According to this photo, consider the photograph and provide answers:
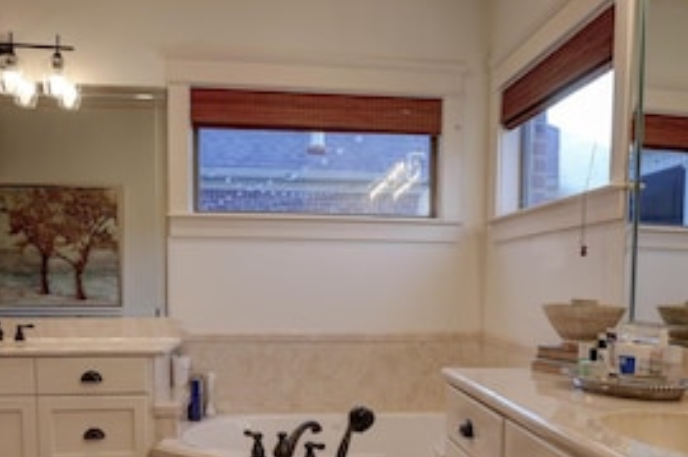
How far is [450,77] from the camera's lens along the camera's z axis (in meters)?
3.54

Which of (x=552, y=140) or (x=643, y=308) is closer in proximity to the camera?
(x=643, y=308)

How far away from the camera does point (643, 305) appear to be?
2010mm

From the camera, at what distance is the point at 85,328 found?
3319 millimetres

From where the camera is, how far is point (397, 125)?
3.51 meters

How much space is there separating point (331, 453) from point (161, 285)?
108 centimetres

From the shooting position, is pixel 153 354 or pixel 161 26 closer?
pixel 153 354

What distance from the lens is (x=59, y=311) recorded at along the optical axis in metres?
3.32

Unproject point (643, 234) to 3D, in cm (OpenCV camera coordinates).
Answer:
(85, 2, 205)

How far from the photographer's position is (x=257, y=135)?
11.6 ft

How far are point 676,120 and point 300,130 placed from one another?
6.16 ft

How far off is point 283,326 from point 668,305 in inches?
75.3

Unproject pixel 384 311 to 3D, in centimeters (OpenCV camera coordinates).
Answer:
(20, 40, 346)

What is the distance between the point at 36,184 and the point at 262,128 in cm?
101

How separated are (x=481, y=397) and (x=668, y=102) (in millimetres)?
971

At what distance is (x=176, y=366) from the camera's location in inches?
122

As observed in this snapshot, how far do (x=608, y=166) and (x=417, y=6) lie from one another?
1547 mm

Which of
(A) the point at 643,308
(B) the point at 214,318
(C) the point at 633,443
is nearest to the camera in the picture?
(C) the point at 633,443

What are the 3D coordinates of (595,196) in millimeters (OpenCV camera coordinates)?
(798, -91, 2326)

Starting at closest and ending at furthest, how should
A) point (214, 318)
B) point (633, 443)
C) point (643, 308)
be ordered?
1. point (633, 443)
2. point (643, 308)
3. point (214, 318)

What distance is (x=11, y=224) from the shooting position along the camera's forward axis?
333 cm

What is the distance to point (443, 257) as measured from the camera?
11.5ft

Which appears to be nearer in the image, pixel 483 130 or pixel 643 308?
pixel 643 308
